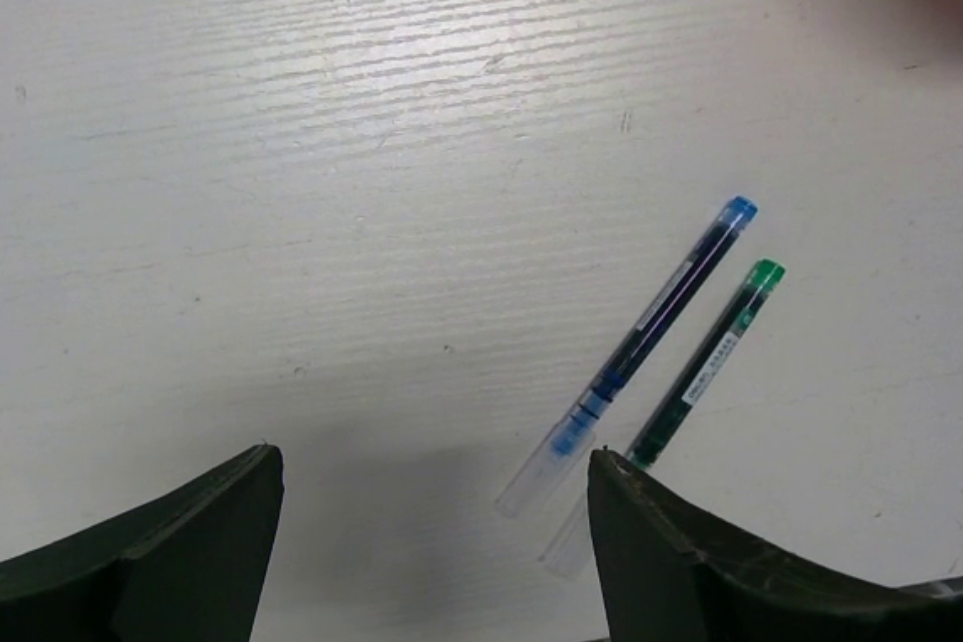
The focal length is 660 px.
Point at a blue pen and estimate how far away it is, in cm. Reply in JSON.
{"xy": [548, 465], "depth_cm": 25.5}
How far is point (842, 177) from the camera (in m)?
0.235
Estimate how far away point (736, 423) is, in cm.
25.7
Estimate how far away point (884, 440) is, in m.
0.264
